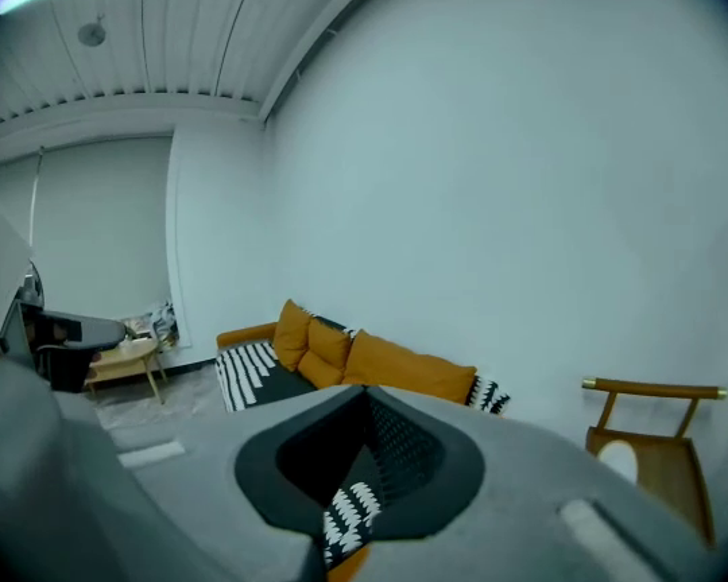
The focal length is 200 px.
From the viewpoint of this photo, the blanket at pixel column 251, row 368 is 45.0 inches away.
The surface at column 295, row 174 sits 53.6 inches from the camera.
The real-world distance between the surface at column 386, row 222 and the surface at column 295, row 174 is approximately 40.2 inches.
The photo places the surface at column 306, row 360 at a depth of 43.2 inches.
Of the surface at column 476, row 396 and the surface at column 190, row 318, the more remote from the camera is the surface at column 190, row 318.
Comparing the surface at column 294, row 360 and the surface at column 496, row 212, the more distant object is the surface at column 294, row 360.
The surface at column 386, row 222 lies at roughly 31.3 inches from the camera.
